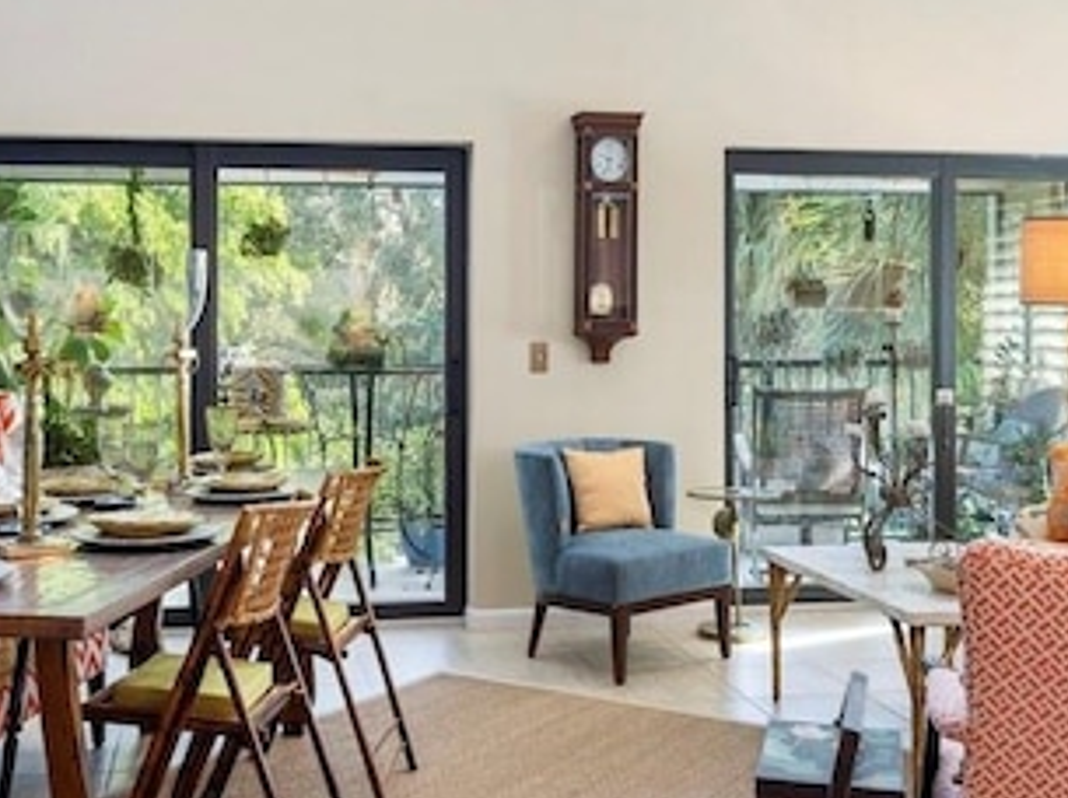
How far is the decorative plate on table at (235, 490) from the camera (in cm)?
372.9
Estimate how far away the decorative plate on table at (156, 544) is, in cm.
292.6
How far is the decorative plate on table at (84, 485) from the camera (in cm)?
381.6
